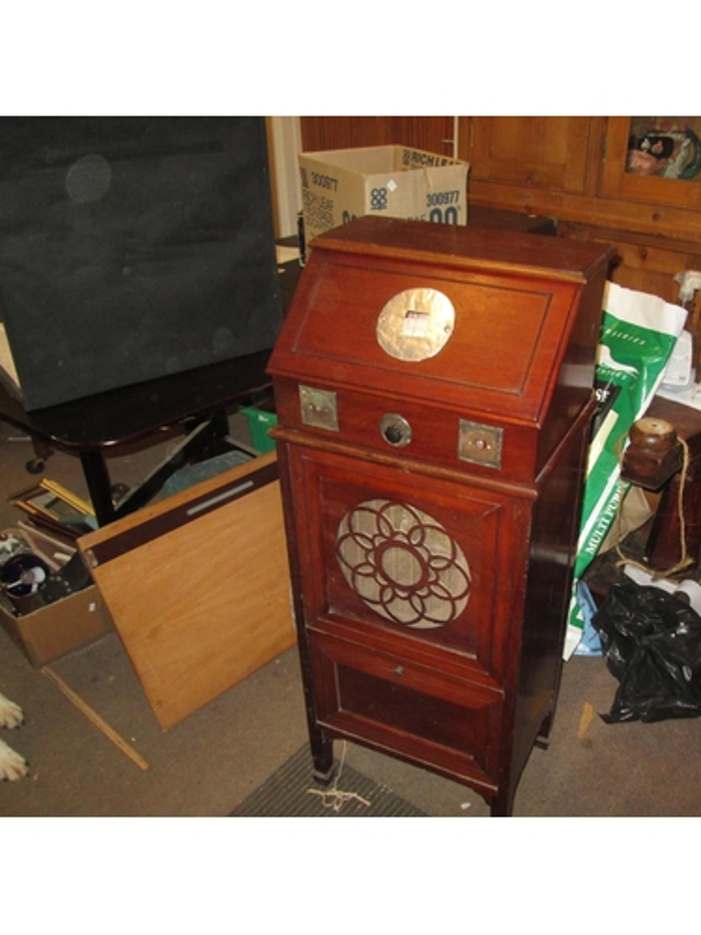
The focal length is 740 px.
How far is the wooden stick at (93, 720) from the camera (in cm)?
189.2
